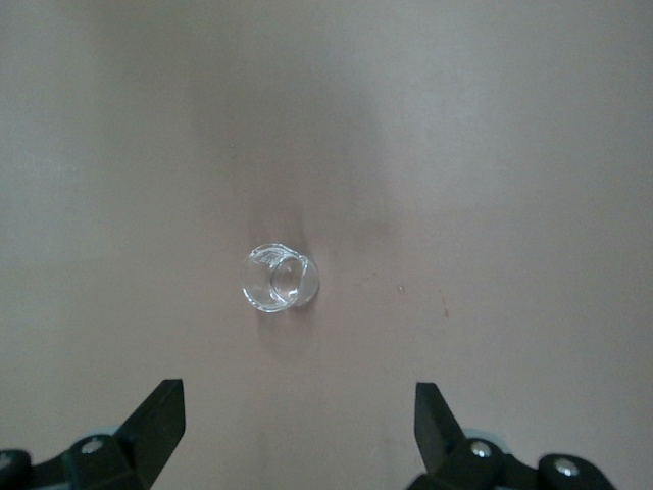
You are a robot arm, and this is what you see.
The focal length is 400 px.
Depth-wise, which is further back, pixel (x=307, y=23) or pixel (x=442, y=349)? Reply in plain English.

Between pixel (x=307, y=23) and pixel (x=442, y=349), the object deeper in the scene is pixel (x=307, y=23).

